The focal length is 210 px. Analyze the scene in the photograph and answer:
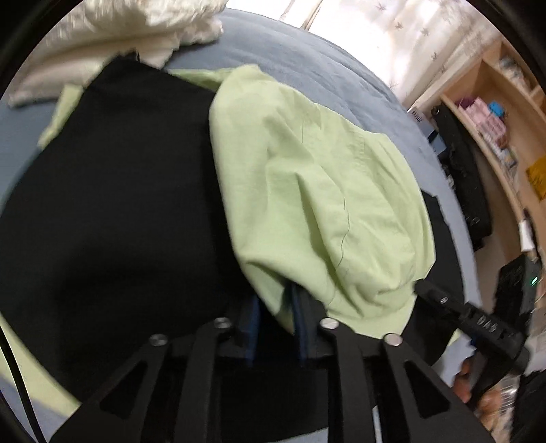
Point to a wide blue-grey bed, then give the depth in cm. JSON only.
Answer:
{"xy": [307, 55], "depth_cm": 39.7}

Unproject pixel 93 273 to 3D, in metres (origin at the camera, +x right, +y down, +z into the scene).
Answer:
(-0.083, 0.020, 0.070)

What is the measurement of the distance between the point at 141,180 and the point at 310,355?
11.7 centimetres

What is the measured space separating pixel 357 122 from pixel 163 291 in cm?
36.9

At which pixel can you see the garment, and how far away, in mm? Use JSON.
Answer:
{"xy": [102, 222], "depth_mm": 79}

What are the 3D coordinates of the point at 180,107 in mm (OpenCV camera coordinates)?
(-72, -98, 134)

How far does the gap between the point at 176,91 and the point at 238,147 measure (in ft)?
0.340

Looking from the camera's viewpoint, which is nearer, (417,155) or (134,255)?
(134,255)

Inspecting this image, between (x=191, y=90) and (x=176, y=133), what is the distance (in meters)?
0.066

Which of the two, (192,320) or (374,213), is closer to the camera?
(192,320)

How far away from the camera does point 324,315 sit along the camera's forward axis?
83 millimetres

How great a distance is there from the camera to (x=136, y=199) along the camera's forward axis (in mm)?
94

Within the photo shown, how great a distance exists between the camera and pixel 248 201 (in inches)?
3.86

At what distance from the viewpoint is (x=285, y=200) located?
0.114 m

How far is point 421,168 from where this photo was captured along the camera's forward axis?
1.311 ft

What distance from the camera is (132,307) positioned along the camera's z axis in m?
0.079

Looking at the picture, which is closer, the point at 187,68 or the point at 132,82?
the point at 132,82

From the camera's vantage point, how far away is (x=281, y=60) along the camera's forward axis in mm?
304

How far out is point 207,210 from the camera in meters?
0.112
